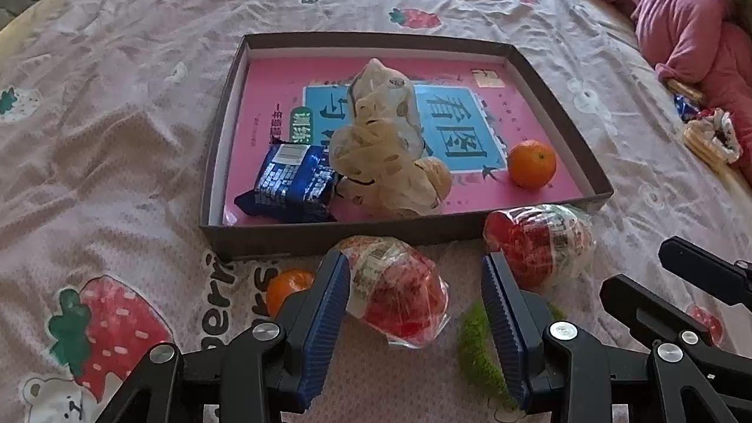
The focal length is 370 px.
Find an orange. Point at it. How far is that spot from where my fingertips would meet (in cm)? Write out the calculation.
Where the fingertips would meet: at (418, 262), depth ≈ 13.1 cm
Orange: at (532, 165), depth ≈ 27.4 cm
Ahead = object depth − fingertip depth = 27.4 − 13.1 = 14.3 cm
Right of the fingertips ≈ 8.9 cm
Down from the fingertips ≈ -3.6 cm
Distance = √(ahead² + right² + down²) = √(14.3² + 8.9² + (-3.6)²) = 17.2 cm
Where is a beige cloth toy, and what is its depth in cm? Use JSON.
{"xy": [383, 146], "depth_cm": 20.0}
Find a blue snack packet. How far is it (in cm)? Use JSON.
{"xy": [292, 181], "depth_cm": 22.2}
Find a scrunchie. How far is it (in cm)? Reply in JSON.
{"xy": [709, 134], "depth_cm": 46.0}
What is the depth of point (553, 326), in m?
0.08
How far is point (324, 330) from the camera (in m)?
0.09
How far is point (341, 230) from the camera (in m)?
0.21
